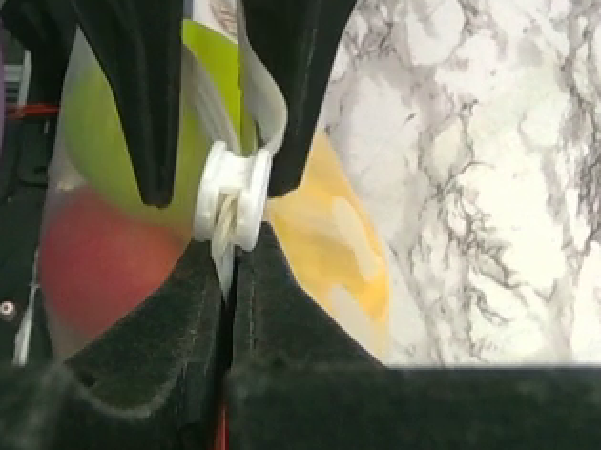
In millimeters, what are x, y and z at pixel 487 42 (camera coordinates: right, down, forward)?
(152, -148, 600)

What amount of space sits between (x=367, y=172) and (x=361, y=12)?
5.63 inches

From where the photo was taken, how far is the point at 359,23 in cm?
59.0

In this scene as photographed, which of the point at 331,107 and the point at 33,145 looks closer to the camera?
the point at 33,145

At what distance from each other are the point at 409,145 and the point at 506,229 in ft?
0.30

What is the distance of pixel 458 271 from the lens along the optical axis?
1.729ft

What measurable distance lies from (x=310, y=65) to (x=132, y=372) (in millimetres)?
85

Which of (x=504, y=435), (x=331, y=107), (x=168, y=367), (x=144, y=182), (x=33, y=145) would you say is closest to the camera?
(x=504, y=435)

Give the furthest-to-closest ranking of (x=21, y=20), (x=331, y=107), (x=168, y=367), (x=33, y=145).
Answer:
1. (x=331, y=107)
2. (x=33, y=145)
3. (x=21, y=20)
4. (x=168, y=367)

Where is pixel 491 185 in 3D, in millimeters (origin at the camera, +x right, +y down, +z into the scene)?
(139, -29, 553)

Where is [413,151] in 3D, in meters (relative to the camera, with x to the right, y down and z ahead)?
(0.083, -0.055, 0.556)

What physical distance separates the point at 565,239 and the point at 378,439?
54.6 centimetres

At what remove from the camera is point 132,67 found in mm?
136

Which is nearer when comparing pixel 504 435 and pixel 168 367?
pixel 504 435

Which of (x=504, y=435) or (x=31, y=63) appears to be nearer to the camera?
(x=504, y=435)

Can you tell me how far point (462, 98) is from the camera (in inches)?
22.76

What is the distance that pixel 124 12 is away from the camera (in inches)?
5.10

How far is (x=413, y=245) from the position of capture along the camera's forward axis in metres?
0.53

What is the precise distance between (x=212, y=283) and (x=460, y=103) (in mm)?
496

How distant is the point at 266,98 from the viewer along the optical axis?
0.512 ft

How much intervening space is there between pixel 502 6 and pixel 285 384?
63.5cm

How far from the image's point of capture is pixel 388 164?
0.55 metres

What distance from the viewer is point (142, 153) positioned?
0.15m
